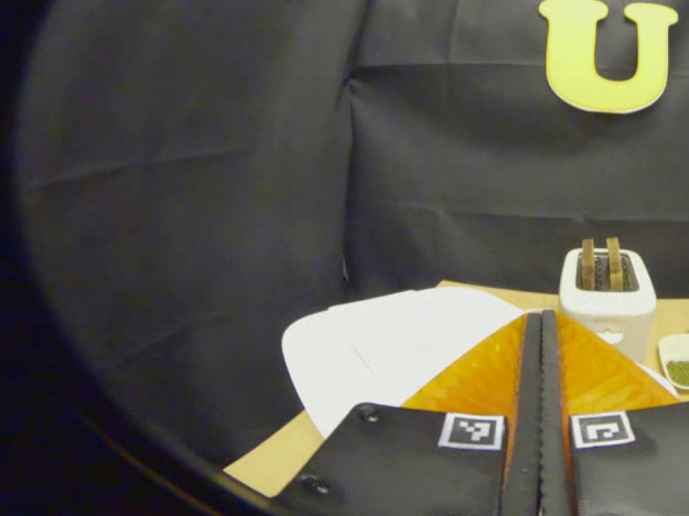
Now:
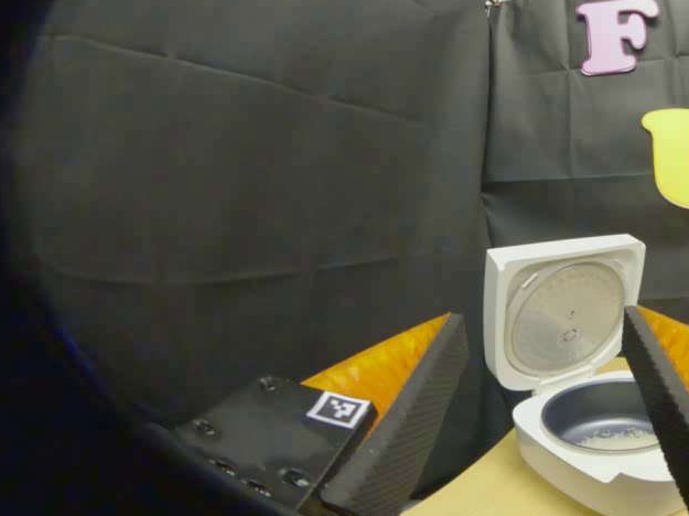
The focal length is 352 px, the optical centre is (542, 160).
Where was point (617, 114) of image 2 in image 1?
[514, 0]
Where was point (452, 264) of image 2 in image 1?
[303, 160]
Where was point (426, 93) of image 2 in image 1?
out of view
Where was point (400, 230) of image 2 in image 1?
[245, 121]
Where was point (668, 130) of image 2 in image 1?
[568, 19]
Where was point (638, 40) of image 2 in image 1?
out of view
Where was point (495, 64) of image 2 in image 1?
out of view
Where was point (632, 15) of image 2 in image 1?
out of view
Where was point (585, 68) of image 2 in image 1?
out of view
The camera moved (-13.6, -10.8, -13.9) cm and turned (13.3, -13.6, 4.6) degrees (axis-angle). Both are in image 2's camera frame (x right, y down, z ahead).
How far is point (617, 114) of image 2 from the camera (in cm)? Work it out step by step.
Match in image 1: (514, 0)
Lens distortion: too large to triangulate
Depth by eye ≈ 107.8 cm
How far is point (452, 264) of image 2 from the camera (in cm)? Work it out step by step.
Match in image 1: (303, 160)
Lens distortion: too large to triangulate
Depth by eye ≈ 100.1 cm
